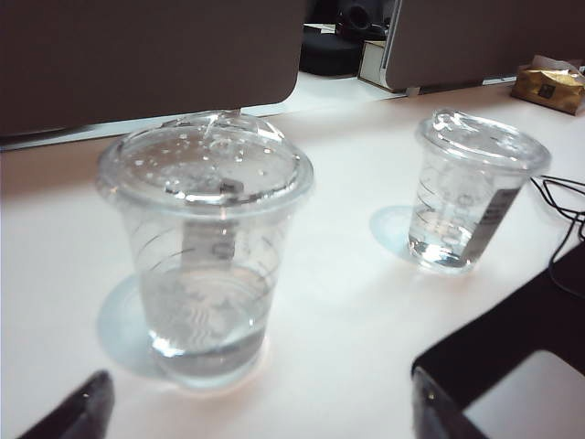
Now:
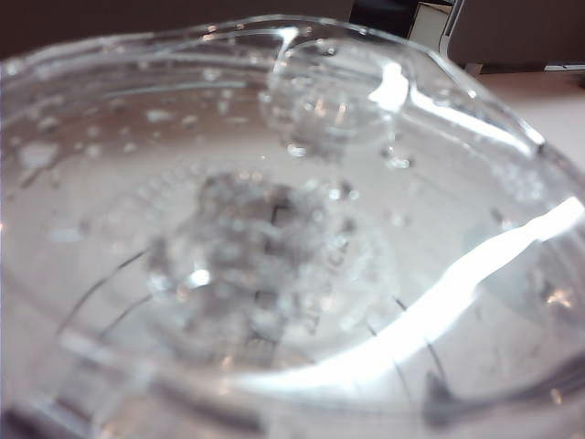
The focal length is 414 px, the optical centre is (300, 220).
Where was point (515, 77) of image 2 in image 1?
[453, 93]
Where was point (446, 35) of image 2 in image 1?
[383, 68]
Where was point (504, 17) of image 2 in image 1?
[431, 49]
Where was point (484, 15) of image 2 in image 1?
[413, 49]
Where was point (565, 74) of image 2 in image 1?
[500, 86]
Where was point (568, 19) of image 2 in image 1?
[490, 42]
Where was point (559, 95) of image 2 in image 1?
[489, 105]
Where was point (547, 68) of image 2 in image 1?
[485, 82]
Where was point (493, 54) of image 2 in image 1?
[427, 78]
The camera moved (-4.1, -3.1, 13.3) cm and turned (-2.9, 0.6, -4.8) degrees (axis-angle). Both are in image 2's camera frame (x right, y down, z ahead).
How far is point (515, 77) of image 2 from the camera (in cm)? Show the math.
Match in image 1: (453, 93)
Lens distortion: small
With the camera's turn undone = (453, 93) rotated by (2.9, -0.6, 4.8) degrees = (462, 84)
Shift in x = 462 - 515 = -53 px
Pixels from centre = 462 - 300 = 162 px
Depth = (focal length · move right - pixels from centre · move ahead) / shift = (414 · (-4.1) - 162 · 13.3) / (-53) = (-1697.4 - 2154.6) / (-53) = -3852 / (-53) = 72.7 cm
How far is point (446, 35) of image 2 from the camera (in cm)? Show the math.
Match in image 1: (383, 68)
Lens distortion: small
With the camera's turn undone = (383, 68) rotated by (2.9, -0.6, 4.8) degrees = (394, 52)
Shift in x = 394 - 446 = -52 px
Pixels from centre = 394 - 300 = 94 px
Depth = (focal length · move right - pixels from centre · move ahead) / shift = (414 · (-4.1) - 94 · 13.3) / (-52) = (-1697.4 - 1250.2) / (-52) = -2947.6 / (-52) = 56.7 cm
